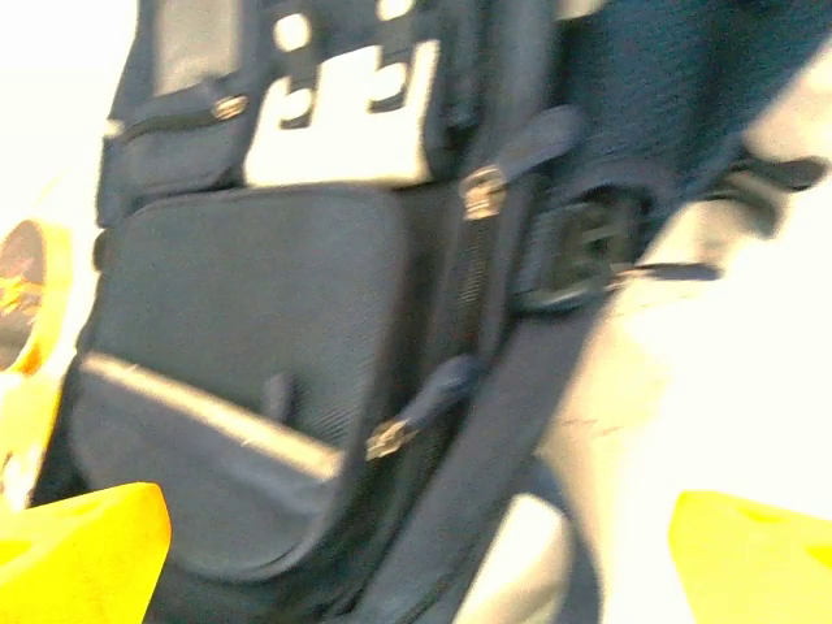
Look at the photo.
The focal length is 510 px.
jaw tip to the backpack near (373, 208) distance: 12 centimeters.
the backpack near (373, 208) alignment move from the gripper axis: Left: 2 centimeters / up: 3 centimeters.
